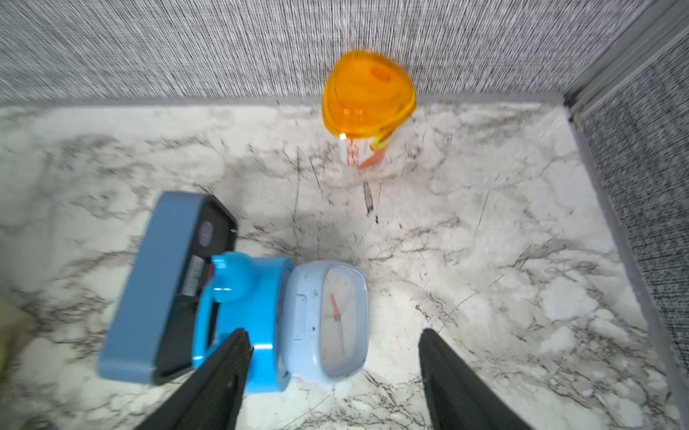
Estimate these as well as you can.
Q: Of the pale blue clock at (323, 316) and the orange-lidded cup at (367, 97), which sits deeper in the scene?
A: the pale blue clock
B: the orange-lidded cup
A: B
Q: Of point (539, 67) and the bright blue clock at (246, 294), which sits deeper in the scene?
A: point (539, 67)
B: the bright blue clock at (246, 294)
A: A
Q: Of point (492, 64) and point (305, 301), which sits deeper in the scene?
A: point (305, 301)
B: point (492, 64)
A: B
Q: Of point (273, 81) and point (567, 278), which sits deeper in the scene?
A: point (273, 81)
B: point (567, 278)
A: A
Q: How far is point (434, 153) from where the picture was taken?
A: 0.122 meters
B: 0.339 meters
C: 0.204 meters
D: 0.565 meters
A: B
